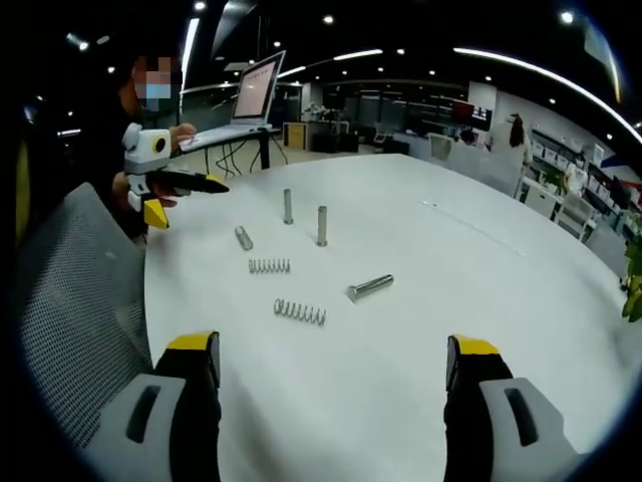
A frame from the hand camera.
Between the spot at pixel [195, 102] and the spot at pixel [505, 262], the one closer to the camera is the spot at pixel [505, 262].
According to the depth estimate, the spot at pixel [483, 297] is 226 mm from the camera.
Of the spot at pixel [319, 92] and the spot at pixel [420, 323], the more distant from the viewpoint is the spot at pixel [319, 92].
